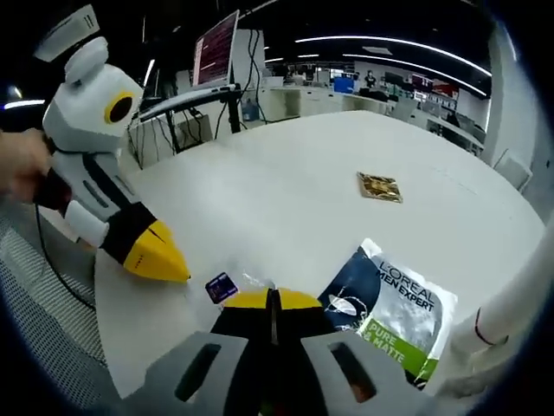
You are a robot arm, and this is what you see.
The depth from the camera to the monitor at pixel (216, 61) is 392 mm.
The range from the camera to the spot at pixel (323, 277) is 135 mm.
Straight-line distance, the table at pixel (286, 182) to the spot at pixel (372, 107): 2723 mm.
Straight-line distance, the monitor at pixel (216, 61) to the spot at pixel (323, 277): 595 mm.
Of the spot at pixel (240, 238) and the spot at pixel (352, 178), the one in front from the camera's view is the spot at pixel (240, 238).
